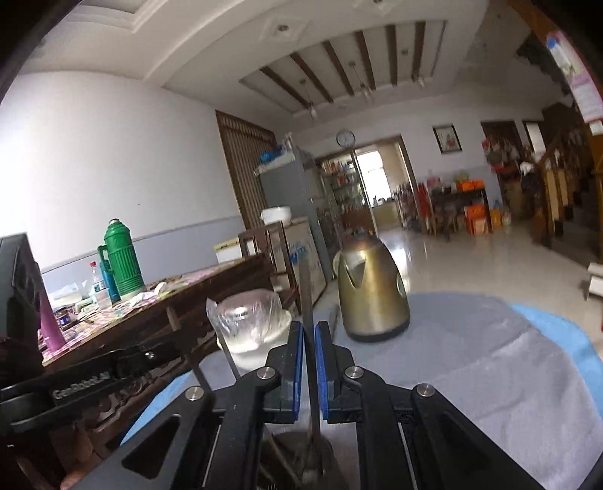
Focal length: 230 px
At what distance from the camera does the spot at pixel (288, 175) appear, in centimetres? 281.8
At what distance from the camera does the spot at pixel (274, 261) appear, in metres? 1.691
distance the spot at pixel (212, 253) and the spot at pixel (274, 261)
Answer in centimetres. 71.1
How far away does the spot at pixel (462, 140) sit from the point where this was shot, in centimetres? 318.1
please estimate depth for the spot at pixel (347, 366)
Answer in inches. 3.3
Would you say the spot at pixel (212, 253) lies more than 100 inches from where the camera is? no
